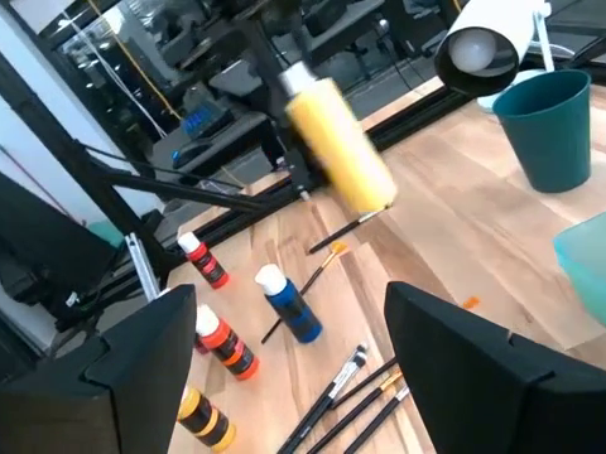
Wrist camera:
Looking at this picture, how long is the dark green cup at column 533, row 121?
12.3cm.
What is the distance between the camera and the orange-red bottle at column 221, row 341?
44.5cm.
What's the camera depth reading for the dark green cup at column 533, row 121?
38.8cm.
